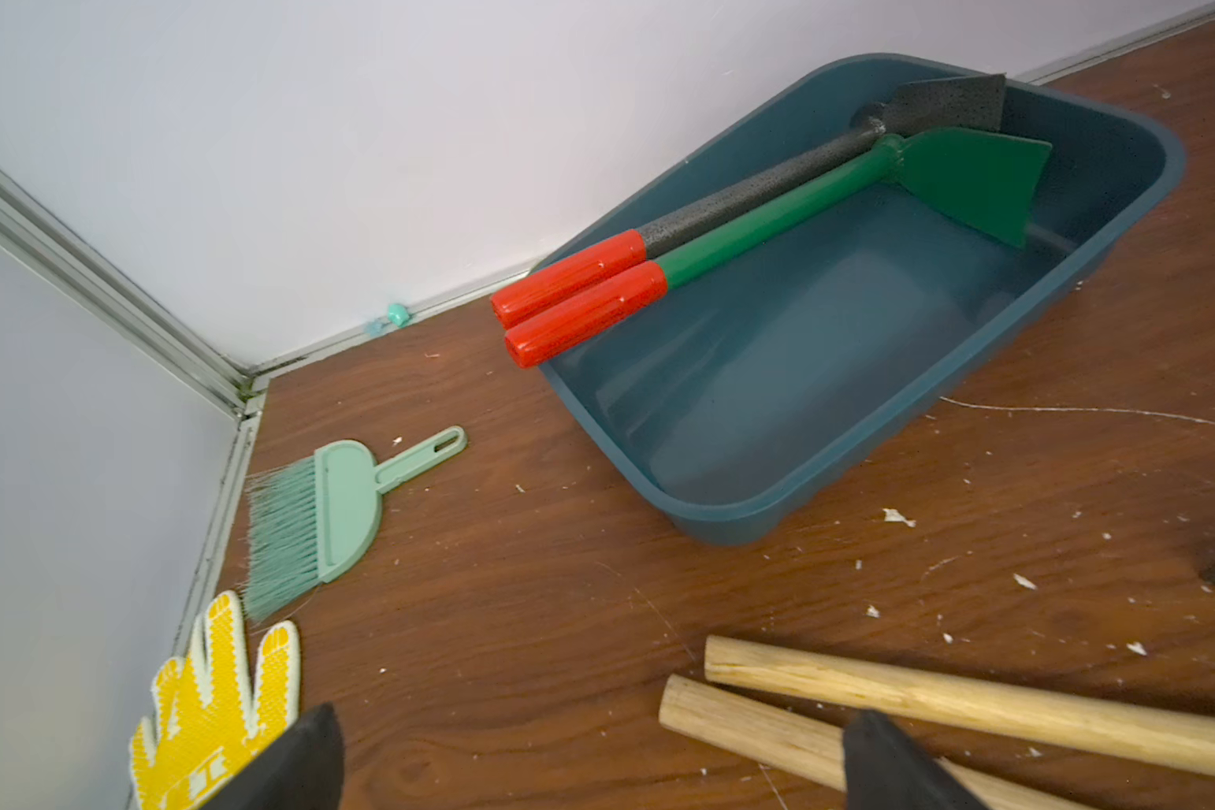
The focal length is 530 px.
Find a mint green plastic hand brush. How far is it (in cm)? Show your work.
Position in the image: (313, 503)
Edge pixels: (249, 553), (462, 430)
Span in the image = sqrt((462 - 249)^2 + (553 - 430)^2) = 246 px
True span: about 18.5 cm
Distance from the camera = focal length * true span / span in the image = 530 * 18.5 / 246 = 39.9 cm
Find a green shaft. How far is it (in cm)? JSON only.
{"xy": [792, 208], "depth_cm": 37.8}
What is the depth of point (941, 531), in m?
0.283
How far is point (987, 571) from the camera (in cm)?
26.8
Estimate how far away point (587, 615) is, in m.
0.316
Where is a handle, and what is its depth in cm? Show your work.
Position in the image: (440, 447)
Edge pixels: (375, 482), (466, 433)
Span in the image = sqrt((466 - 375)^2 + (482 - 433)^2) = 103 px
True span: about 7.9 cm
Distance from the camera = focal length * true span / span in the image = 530 * 7.9 / 103 = 40.7 cm
